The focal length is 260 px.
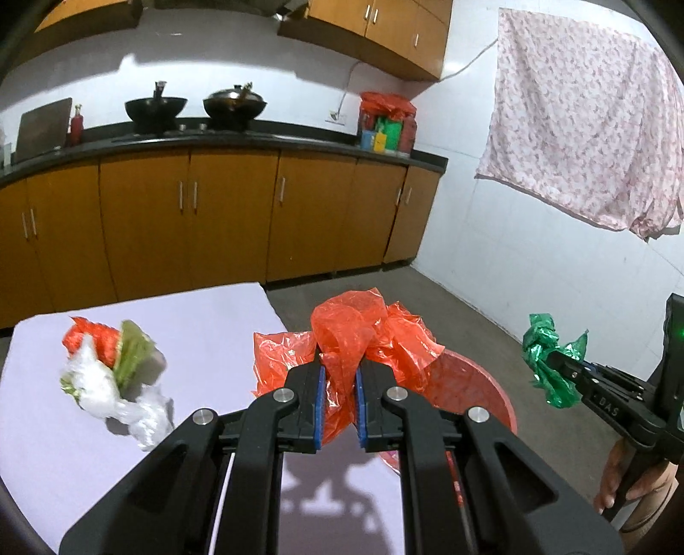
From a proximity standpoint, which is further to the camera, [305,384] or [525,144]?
[525,144]

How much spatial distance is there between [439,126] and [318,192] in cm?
112.0

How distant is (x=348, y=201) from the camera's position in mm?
1338

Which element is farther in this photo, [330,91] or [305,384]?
[330,91]

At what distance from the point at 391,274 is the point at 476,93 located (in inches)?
56.84

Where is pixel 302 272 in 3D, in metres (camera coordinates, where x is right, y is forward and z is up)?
(-0.213, 1.406, 0.029)

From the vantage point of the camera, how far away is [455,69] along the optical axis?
1.317m

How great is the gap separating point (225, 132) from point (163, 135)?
0.908 ft

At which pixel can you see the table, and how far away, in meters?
(204, 315), 0.394 meters

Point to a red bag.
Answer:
[355, 333]

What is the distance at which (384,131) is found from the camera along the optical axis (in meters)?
1.655

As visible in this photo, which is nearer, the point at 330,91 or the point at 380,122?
the point at 330,91

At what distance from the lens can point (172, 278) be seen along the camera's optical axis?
98.3 centimetres

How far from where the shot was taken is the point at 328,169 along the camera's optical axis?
3.845ft

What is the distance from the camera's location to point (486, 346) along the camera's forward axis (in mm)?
1262

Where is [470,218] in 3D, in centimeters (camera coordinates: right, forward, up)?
(84.0, 153.5, 38.5)

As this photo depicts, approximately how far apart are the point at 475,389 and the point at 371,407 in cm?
45.9

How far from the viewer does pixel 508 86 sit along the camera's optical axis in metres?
1.074

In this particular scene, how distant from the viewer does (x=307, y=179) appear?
3.736 ft
